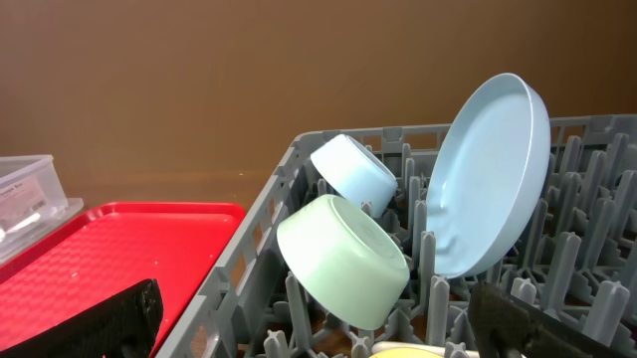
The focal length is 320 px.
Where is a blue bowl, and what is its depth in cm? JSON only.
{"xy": [354, 171], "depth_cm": 36.3}
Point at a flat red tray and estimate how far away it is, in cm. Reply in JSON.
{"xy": [130, 248], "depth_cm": 45.4}
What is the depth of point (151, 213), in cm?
53.8
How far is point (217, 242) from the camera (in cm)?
44.4
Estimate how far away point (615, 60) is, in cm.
48.3
